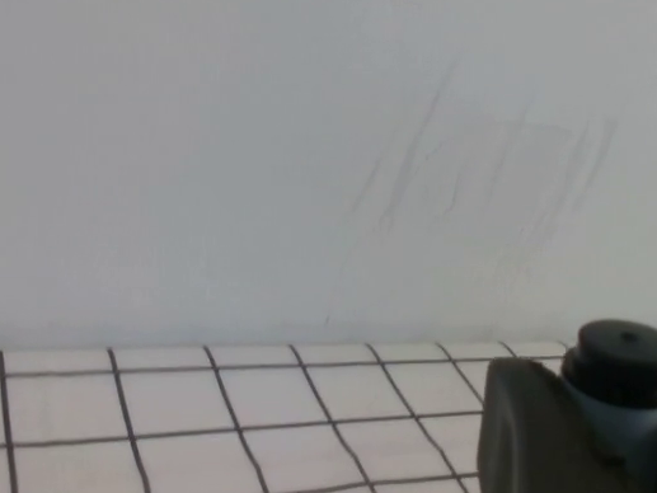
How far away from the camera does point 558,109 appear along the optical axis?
0.401 metres

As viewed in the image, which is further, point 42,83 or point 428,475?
point 428,475

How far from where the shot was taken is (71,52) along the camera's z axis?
289 mm

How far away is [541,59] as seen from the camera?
0.378 m

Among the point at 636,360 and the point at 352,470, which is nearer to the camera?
the point at 636,360

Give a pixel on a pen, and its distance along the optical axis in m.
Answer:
(622, 367), 0.105 m

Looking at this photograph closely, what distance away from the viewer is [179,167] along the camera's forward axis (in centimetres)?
33.4

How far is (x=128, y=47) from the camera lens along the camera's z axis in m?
0.297

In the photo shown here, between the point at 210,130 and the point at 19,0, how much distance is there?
9.1 cm

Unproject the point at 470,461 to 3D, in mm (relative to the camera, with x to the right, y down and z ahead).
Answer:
(67, 102, 367)

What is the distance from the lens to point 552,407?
98mm

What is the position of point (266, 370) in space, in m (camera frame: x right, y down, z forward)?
(-0.031, 0.062, 0.381)

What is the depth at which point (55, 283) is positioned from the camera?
1.119 feet

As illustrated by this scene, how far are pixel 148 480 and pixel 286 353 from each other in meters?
0.116

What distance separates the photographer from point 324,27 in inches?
12.75

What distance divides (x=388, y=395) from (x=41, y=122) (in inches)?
8.37

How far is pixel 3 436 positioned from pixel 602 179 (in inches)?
13.22

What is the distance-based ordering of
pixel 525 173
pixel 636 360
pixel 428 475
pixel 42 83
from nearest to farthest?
pixel 636 360 → pixel 42 83 → pixel 428 475 → pixel 525 173
